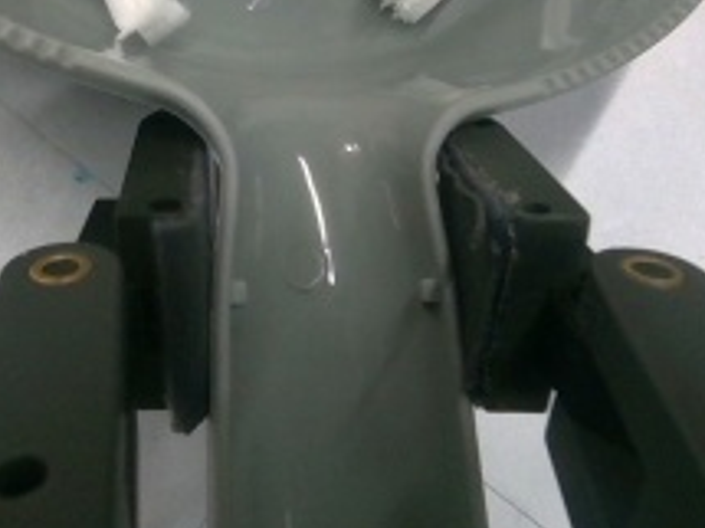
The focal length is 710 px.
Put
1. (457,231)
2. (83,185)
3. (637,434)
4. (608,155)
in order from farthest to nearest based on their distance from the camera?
(608,155)
(83,185)
(457,231)
(637,434)

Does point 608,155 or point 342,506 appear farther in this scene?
point 608,155

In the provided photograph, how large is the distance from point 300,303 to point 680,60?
10.9 cm

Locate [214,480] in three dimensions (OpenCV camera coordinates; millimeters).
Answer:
(-17, 26, 85)

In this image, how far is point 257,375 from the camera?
0.087 meters

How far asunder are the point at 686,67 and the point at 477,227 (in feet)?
0.304

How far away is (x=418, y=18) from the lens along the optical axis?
0.412 feet

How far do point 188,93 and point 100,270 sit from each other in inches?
1.21

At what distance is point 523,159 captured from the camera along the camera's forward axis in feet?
0.310

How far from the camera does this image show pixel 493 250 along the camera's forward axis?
0.277 ft

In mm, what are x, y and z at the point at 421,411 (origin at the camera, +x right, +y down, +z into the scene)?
(8, 18, 88)

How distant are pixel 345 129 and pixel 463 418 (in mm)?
41

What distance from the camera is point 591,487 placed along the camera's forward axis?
0.261 ft

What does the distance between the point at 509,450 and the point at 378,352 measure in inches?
2.05

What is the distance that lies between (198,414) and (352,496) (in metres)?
0.021

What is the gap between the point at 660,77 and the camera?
0.152 metres

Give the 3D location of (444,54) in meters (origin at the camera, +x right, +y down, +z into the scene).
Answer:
(0.016, -0.036, 0.124)

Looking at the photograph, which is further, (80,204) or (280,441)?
(80,204)

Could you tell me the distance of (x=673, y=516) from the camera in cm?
6.3

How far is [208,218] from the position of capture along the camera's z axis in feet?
0.279

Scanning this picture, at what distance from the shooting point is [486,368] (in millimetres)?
89

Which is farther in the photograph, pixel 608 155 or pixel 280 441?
pixel 608 155

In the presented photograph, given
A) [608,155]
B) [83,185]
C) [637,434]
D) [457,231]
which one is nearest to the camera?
[637,434]
